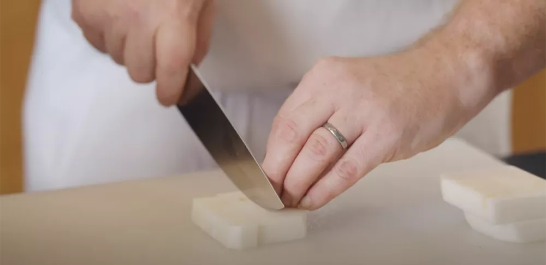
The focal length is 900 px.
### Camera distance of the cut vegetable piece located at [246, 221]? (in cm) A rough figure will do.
Estimated at 62 cm.

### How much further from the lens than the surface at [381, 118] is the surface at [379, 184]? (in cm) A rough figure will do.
The gap is 11 cm.

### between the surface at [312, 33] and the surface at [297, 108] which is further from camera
The surface at [312, 33] is further away.

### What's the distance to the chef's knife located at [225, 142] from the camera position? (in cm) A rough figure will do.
Estimated at 66 cm.

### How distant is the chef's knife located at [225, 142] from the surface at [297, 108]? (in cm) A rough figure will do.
approx 6 cm

